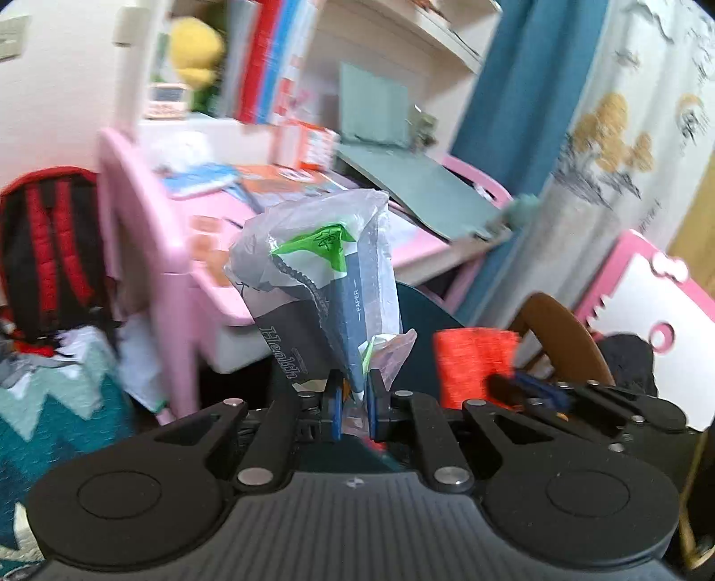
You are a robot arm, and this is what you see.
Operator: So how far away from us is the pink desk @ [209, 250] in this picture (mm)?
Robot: about 330 mm
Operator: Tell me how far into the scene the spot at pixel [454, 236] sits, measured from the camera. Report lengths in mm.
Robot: about 601 mm
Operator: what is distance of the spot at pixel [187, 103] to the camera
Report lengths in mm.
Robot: about 445 mm
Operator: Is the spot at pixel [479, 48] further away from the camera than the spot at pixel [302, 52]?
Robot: yes
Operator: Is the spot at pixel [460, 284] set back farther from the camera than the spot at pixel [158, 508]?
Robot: yes
